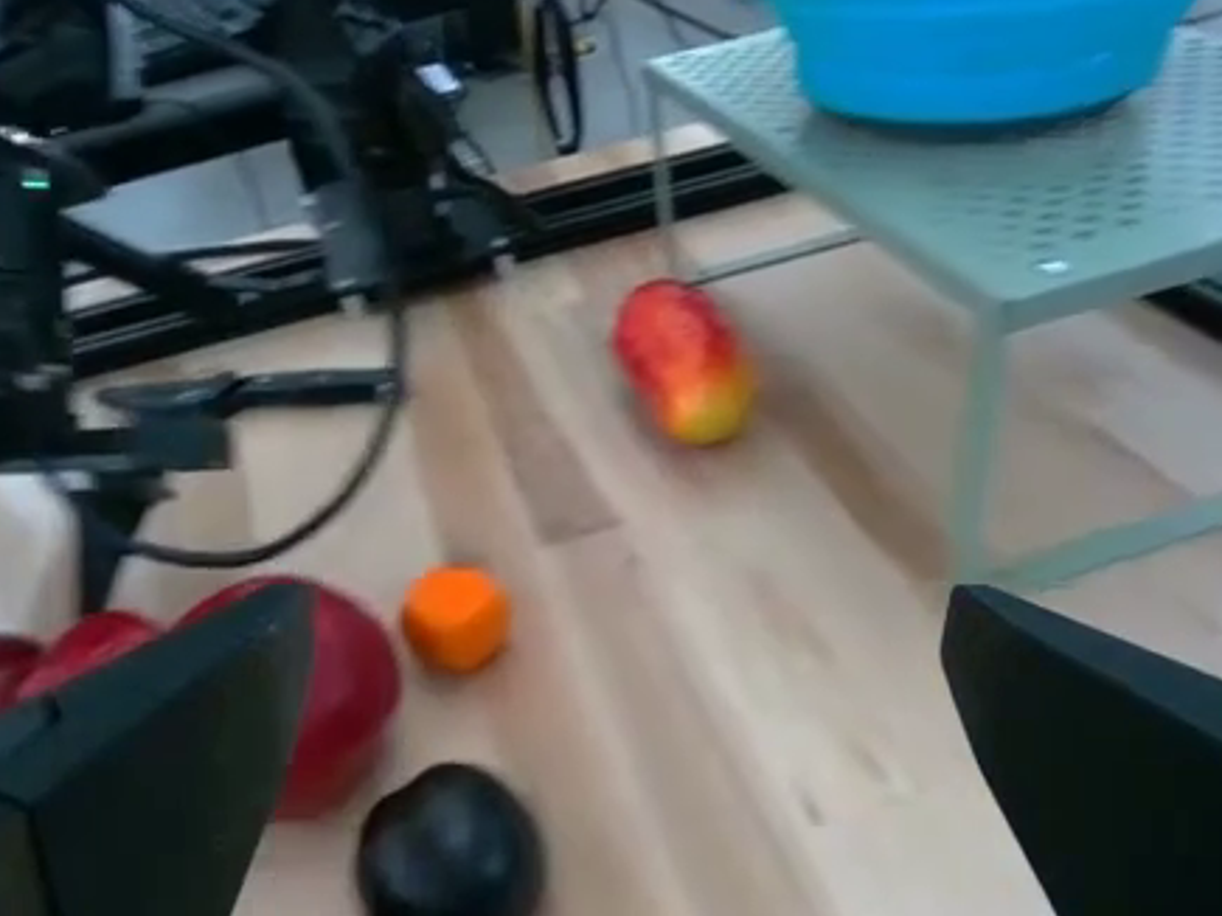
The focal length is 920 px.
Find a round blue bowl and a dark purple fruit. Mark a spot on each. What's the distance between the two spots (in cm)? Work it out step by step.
Round blue bowl: at (1015, 49), depth ≈ 31.4 cm
Dark purple fruit: at (448, 841), depth ≈ 25.8 cm
Offset in the image plane ≈ 31.4 cm
Depth offset = 31.4 - 25.8 = 5.6 cm
Distance = √(offset in the image plane² + depth offset²) = √(31.4² + 5.6²) = 31.9 cm
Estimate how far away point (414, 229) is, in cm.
61.6
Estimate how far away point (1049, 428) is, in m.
0.425
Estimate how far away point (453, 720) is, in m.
0.345
